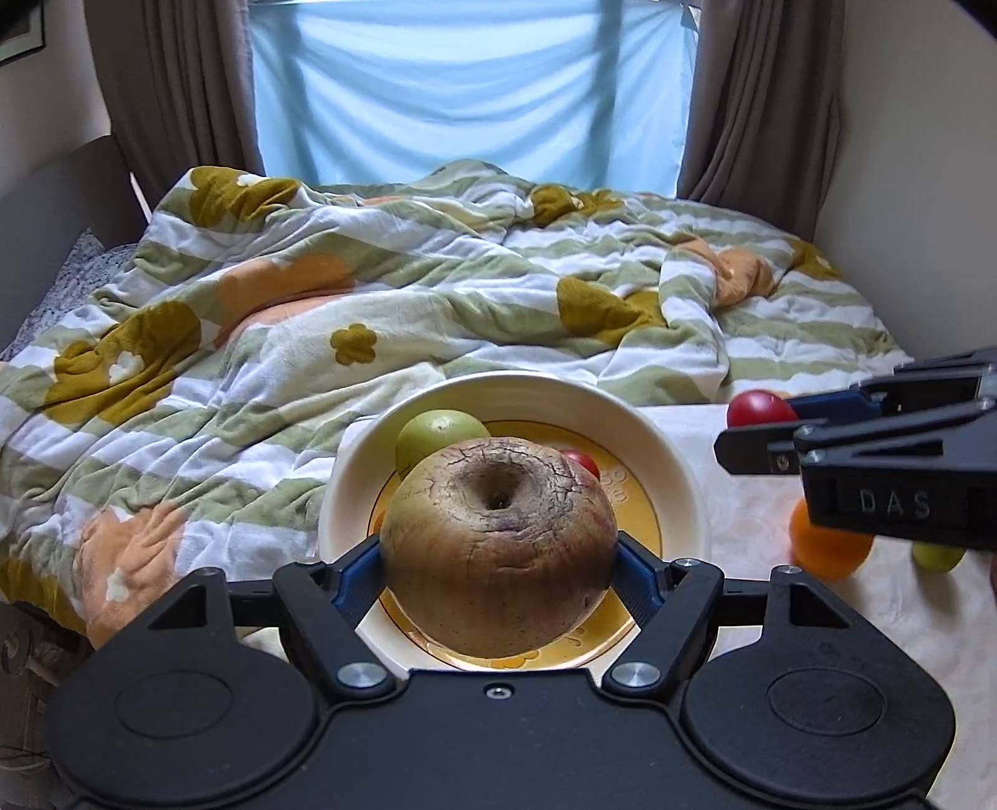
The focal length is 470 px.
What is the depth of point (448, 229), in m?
0.774
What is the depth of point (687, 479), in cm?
23.3
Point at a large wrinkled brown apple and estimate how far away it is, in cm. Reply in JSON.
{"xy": [499, 549], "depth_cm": 10.6}
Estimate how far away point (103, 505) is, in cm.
44.9
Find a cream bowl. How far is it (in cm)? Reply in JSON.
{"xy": [680, 480], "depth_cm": 23.6}
